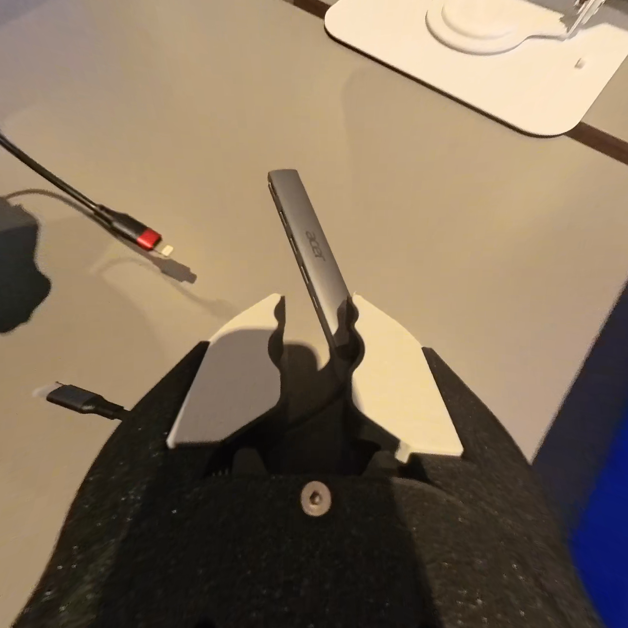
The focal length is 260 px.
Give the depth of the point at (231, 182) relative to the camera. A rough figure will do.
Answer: Roughly 19 cm.
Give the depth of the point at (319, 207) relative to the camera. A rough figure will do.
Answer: Roughly 18 cm.
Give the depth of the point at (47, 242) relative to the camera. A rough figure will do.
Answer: Roughly 18 cm.
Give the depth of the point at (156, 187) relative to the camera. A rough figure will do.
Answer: Roughly 19 cm.
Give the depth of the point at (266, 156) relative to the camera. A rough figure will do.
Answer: Roughly 20 cm.
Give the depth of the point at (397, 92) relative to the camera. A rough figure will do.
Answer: Roughly 21 cm.
